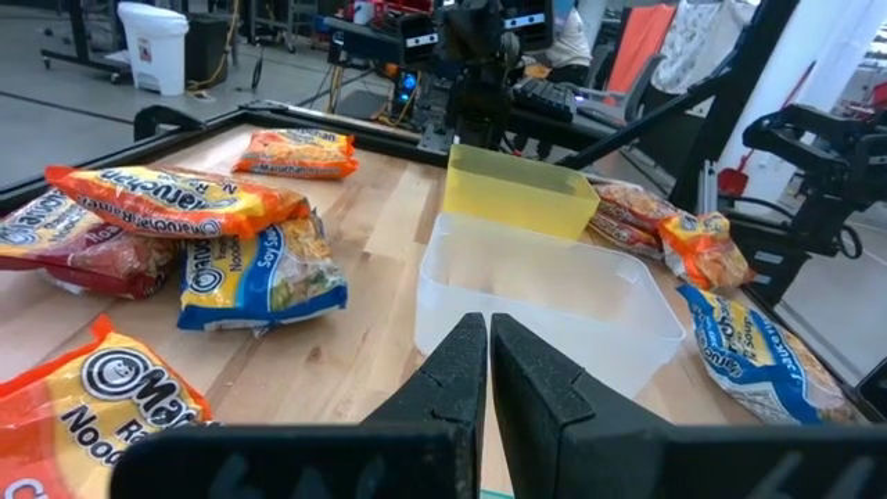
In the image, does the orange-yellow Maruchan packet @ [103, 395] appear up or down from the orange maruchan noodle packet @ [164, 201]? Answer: down
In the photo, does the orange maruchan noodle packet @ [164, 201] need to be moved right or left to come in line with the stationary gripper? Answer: right
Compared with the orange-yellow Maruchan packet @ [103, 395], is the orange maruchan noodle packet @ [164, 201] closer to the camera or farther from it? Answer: farther
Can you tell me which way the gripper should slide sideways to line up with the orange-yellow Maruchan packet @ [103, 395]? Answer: left
